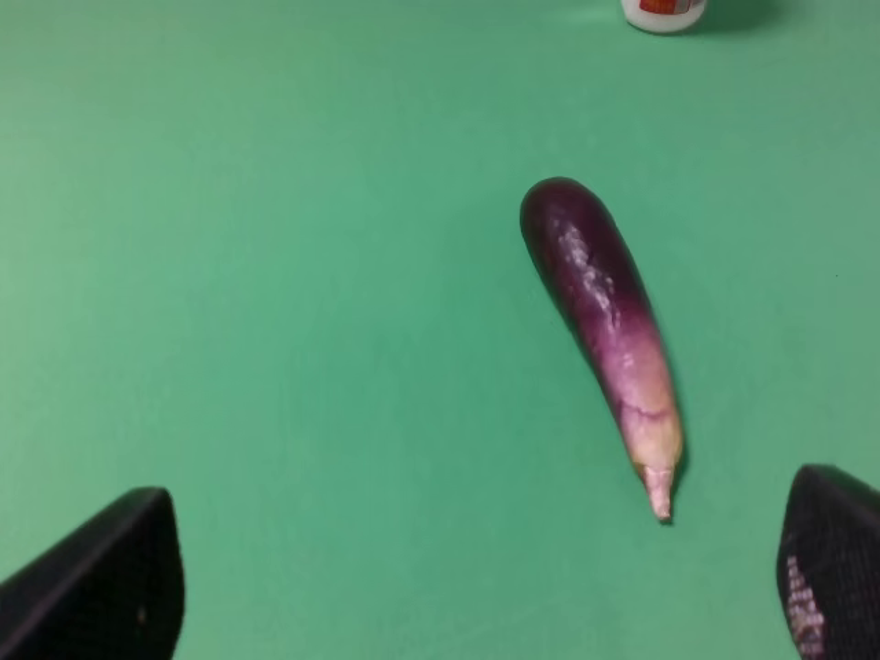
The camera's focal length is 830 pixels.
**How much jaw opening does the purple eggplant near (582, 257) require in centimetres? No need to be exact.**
Around 3 cm, I'd say.

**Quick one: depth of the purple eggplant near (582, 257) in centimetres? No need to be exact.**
33 cm from the camera.

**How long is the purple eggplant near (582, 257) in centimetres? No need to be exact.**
Roughly 12 cm at its longest.

